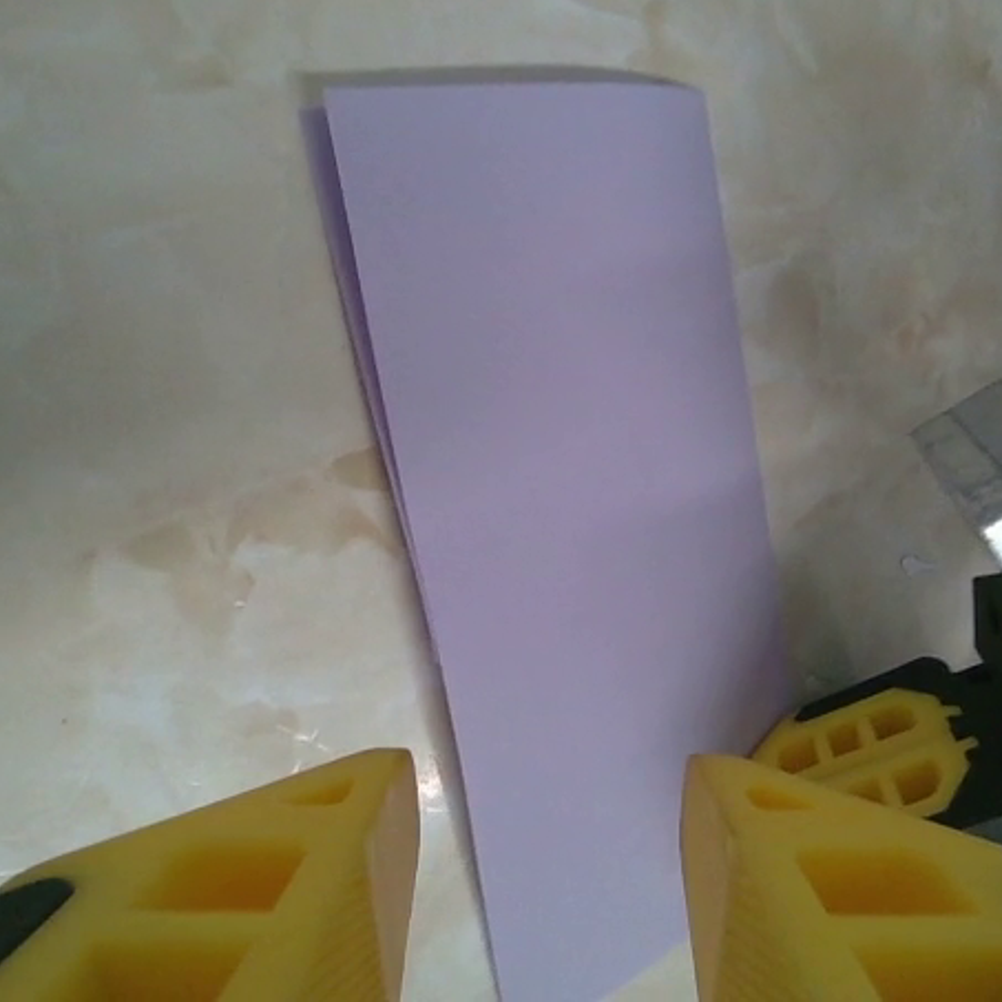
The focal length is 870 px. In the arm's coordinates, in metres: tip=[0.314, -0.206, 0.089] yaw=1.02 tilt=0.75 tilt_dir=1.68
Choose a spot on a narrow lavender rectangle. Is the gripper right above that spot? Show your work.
Narrow lavender rectangle: at (558, 472)
Going straight down, the gripper lands at: (299, 664)
Error right in the image: about 0.055 m
Error up in the image: about 0.033 m
Image right, in the arm's axes = (cos(yaw), sin(yaw)) = (cos(1.02), sin(1.02)) = (0.523, 0.852)
Image up, in the arm's axes = (-sin(yaw), cos(yaw)) = (-0.852, 0.523)
Move = error right * image right + error up * image up = 0.055 * (0.523, 0.852) + 0.033 * (-0.852, 0.523) = (0.001, 0.064) m
Target = tip + move = (0.314, -0.206) + (0.001, 0.064) = (0.315, -0.142) m
Length of the move = sqrt(0.001^2 + 0.064^2) = 0.064 m
Lined up (within 0.02 m)? 0.064 >= 0.02, so no
